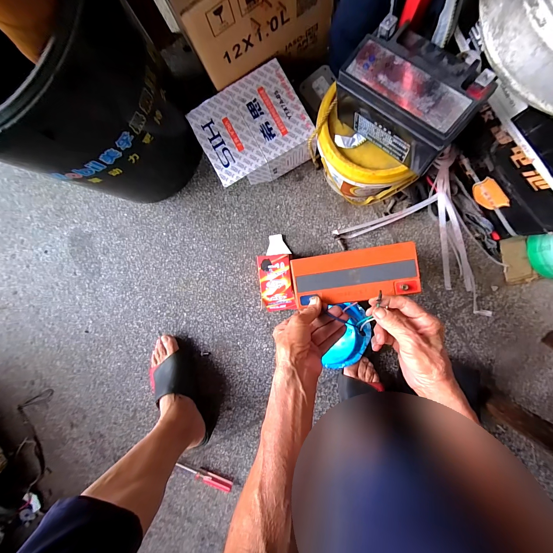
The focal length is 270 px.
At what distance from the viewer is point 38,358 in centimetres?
62.4

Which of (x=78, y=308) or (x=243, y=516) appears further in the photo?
(x=78, y=308)

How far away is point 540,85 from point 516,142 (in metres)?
0.10

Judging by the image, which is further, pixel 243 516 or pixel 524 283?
pixel 524 283

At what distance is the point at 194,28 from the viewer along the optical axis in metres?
0.36

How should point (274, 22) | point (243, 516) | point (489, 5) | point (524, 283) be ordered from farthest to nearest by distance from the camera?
point (524, 283) > point (274, 22) > point (489, 5) > point (243, 516)

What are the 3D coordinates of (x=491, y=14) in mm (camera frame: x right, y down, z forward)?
(220, -268, 273)

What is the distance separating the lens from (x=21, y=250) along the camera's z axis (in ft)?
2.08

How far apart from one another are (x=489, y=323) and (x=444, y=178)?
0.983 ft

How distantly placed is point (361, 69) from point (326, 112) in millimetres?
92

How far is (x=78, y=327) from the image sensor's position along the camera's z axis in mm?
614

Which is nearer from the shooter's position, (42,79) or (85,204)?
(42,79)

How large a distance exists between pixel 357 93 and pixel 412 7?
12.7 cm

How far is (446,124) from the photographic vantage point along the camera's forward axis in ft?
0.91

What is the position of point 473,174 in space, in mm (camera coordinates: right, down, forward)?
(335, -173, 455)

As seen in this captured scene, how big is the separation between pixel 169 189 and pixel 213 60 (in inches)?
9.99

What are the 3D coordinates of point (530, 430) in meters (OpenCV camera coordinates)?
(0.386, 0.234, 0.406)

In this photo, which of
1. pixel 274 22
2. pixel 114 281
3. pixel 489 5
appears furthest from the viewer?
pixel 114 281

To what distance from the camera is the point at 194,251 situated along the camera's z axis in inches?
23.12

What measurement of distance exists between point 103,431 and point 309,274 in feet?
2.00

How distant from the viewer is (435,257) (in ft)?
1.74

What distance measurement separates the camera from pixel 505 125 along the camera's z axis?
13.80 inches

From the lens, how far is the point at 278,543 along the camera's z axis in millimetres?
223
